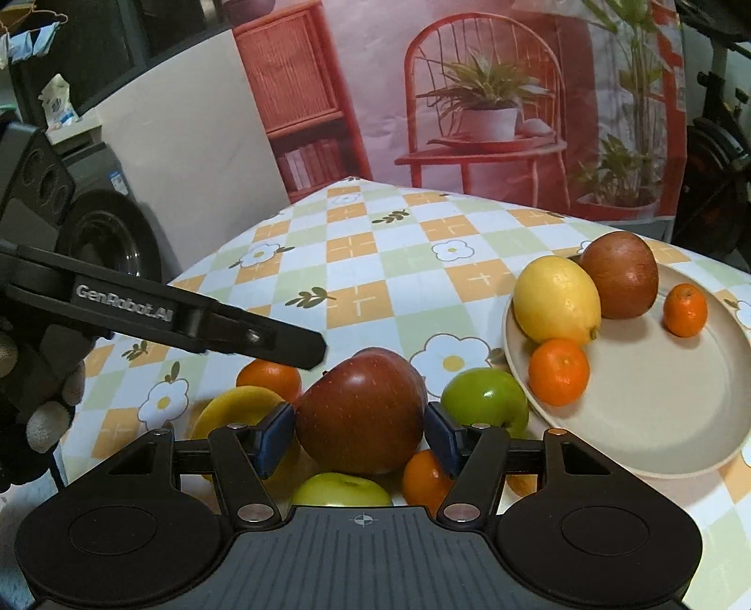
Would pushing the lemon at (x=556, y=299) toward the red apple at (x=361, y=415) send it rightward in this image?
[a] no
[b] yes
=> a
To centre the beige plate at (x=650, y=403) in a zoomed-in view, which direction should the image itself be dragged, right or left?
[a] right
[b] left
=> b
Looking through the back of a transparency of this image, is the lemon on the left or right of the red apple at (x=361, y=415)?
[a] left
[b] right
=> a
